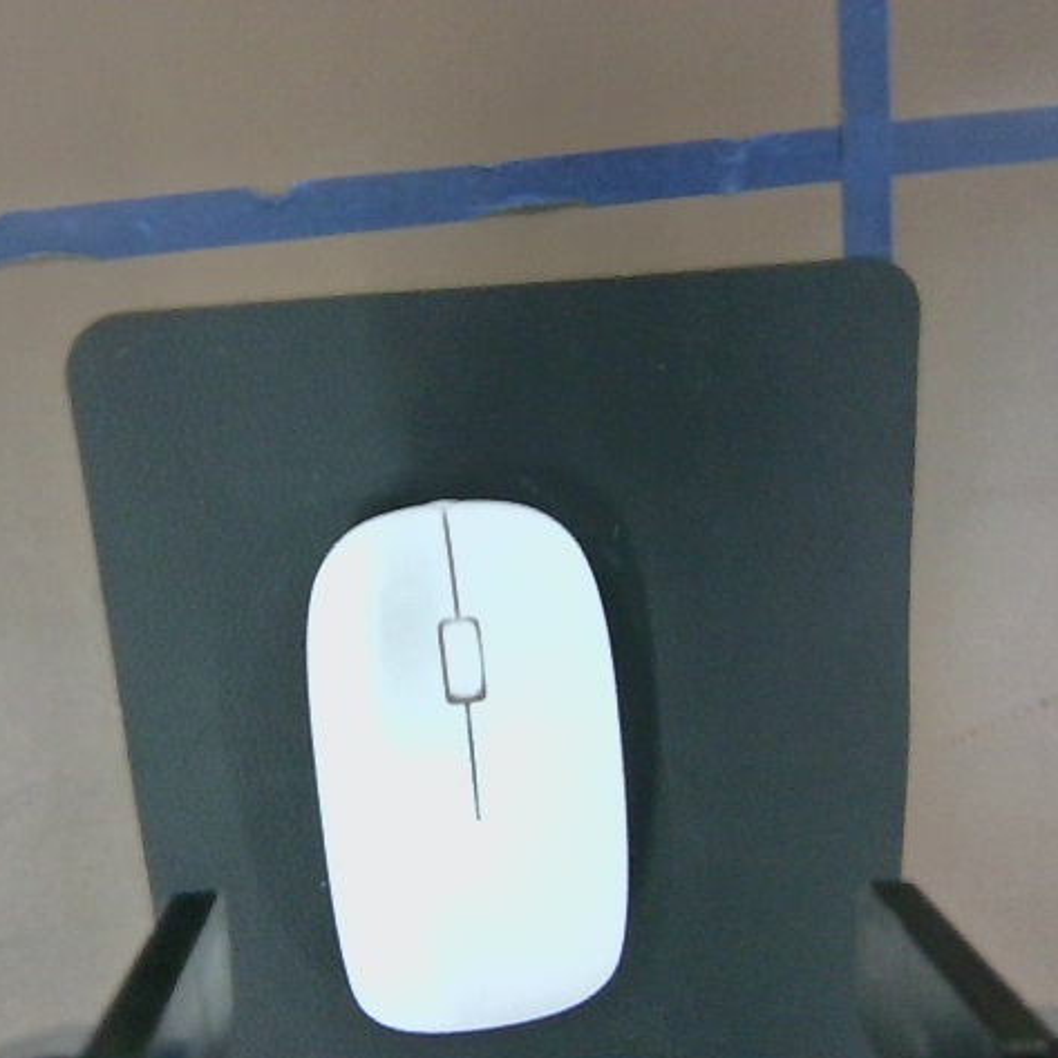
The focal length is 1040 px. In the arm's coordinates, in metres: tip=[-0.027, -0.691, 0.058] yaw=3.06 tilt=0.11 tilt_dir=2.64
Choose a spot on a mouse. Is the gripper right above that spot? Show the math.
Mouse: pixel (466, 739)
Spot straight below the gripper: (501, 811)
Error right in the image ≈ -0.006 m
Error up in the image ≈ 0.015 m
Image right, in the arm's axes = (cos(yaw), sin(yaw)) = (cos(3.06), sin(3.06)) = (-0.997, 0.082)
Image up, in the arm's axes = (-sin(yaw), cos(yaw)) = (-0.082, -0.997)
Move = error right · image right + error up · image up = -0.006 · (-0.997, 0.082) + 0.015 · (-0.082, -0.997) = (0.005, -0.015) m
Goal = tip + move = (-0.027, -0.691) + (0.005, -0.015) = (-0.022, -0.706) m
Distance to move = √(0.005² + (-0.015)²) = 0.016 m
Lined up (within 0.02 m)? 0.016 < 0.02, so yes
